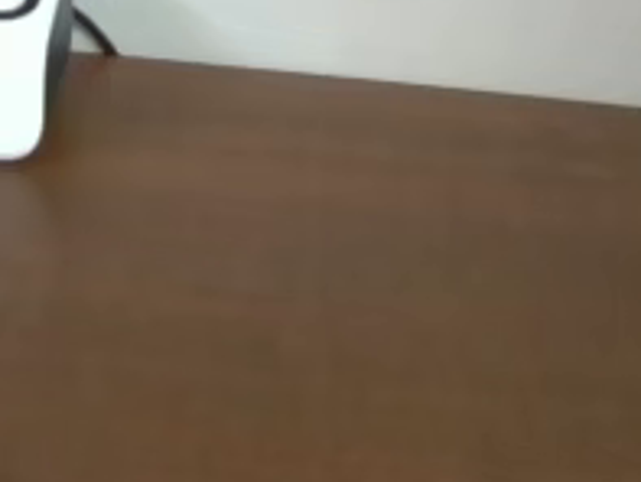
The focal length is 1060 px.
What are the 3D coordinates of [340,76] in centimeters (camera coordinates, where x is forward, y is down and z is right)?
(63.4, -9.9, 1.1)

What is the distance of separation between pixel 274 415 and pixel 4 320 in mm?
111

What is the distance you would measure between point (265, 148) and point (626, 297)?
193 mm

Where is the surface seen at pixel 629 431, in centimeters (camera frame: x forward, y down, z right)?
(38.5, 6.7, 10.9)

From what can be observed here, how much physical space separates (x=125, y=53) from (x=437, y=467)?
36.5cm

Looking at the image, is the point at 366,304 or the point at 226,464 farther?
the point at 366,304

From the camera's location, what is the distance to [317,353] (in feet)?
1.32

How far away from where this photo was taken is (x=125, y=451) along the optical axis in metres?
0.35

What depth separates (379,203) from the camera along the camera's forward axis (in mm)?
505

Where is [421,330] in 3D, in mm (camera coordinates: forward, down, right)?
(423, 35, 39)

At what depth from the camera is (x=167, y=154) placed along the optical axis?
0.52 meters

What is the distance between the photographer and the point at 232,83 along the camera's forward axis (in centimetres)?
60.8

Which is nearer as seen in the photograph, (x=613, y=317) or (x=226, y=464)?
(x=226, y=464)

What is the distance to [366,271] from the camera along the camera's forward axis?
0.45 meters

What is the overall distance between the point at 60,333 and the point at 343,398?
10.9cm

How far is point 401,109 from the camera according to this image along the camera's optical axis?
1.972 feet

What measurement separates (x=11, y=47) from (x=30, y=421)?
19.4 cm

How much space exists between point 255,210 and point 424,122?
144 millimetres

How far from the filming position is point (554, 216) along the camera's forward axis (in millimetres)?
515

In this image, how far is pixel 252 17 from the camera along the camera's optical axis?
2.024 feet
